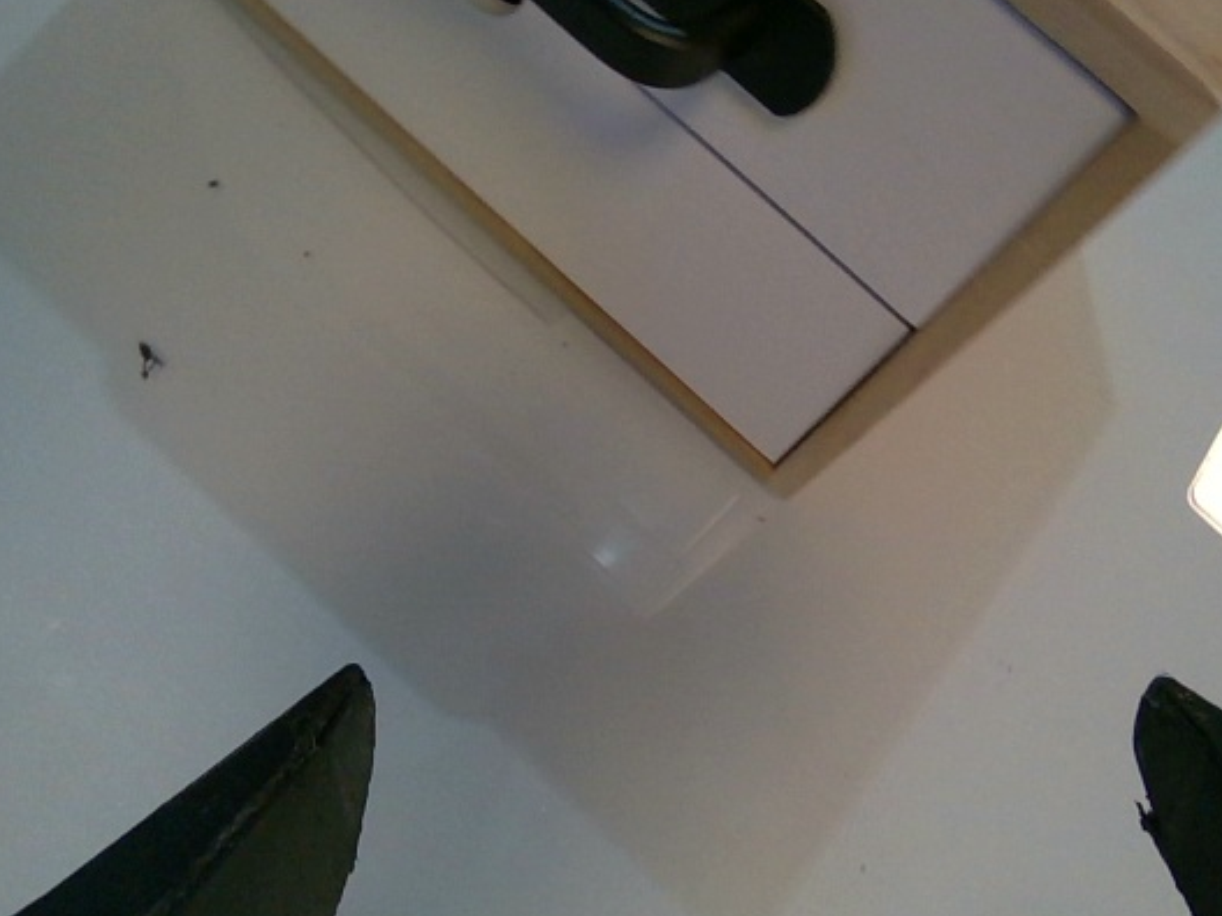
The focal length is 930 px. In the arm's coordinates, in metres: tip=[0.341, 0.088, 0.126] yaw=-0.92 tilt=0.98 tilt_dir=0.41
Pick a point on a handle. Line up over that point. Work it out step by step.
Handle: pixel (668, 5)
Spot straight below the gripper: (456, 825)
Offset right in the image ≈ 0.000 m
Offset up in the image ≈ 0.150 m
Image right, in the arm's axes = (cos(yaw), sin(yaw)) = (cos(-0.92), sin(-0.92)) = (0.606, -0.796)
Image up, in the arm's axes = (-sin(yaw), cos(yaw)) = (0.796, 0.606)
Move = offset right × image right + offset up × image up = 0.000 × (0.606, -0.796) + 0.150 × (0.796, 0.606) = (0.119, 0.091) m
Target = tip + move = (0.341, 0.088) + (0.119, 0.091) = (0.460, 0.179) m
Length of the move = √(0.119² + 0.091²) = 0.150 m
Lined up before the move (within 0.02 m)? 0.150 ≥ 0.02, so no
